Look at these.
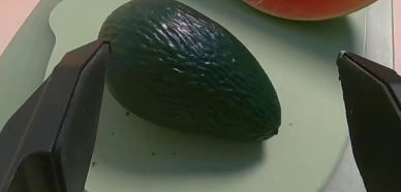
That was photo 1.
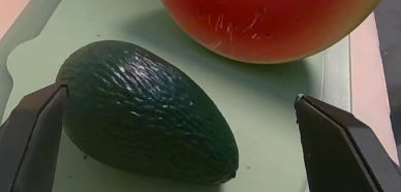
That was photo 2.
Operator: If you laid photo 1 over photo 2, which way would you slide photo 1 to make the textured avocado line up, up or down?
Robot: down
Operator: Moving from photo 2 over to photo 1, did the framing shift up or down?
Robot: down
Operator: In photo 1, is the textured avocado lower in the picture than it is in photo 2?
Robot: no
